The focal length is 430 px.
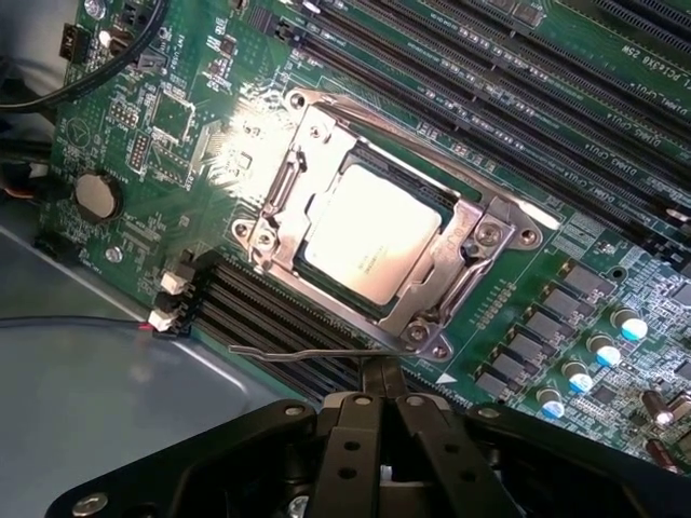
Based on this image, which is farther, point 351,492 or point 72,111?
point 72,111

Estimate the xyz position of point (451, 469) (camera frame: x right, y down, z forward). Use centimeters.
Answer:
(2.0, 3.9, 7.9)

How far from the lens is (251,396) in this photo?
0.631 feet

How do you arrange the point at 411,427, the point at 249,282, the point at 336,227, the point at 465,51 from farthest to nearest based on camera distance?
1. the point at 249,282
2. the point at 336,227
3. the point at 465,51
4. the point at 411,427

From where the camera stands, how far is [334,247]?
6.30 inches

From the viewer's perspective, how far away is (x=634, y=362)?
15.2 centimetres

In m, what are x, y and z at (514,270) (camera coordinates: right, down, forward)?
(0.061, 0.002, 0.152)

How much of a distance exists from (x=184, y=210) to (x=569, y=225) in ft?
0.49

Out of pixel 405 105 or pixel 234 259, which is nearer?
pixel 405 105

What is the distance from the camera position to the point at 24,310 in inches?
6.81

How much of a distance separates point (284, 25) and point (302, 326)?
11.4cm

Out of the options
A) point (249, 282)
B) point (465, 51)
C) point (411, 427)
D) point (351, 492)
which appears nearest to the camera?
point (351, 492)

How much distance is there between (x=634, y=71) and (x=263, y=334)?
0.16 metres

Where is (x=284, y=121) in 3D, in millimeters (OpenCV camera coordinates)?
(-22, -53, 157)

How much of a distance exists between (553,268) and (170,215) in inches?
6.09

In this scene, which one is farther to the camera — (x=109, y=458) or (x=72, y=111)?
(x=72, y=111)

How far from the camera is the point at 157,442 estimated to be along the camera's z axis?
0.507 feet

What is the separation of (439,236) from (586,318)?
0.200 ft

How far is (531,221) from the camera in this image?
0.14 meters

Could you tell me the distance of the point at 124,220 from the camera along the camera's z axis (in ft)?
0.63

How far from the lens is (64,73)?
191 mm

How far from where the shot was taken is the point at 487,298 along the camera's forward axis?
0.517 feet

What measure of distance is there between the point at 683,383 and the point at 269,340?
0.16 m
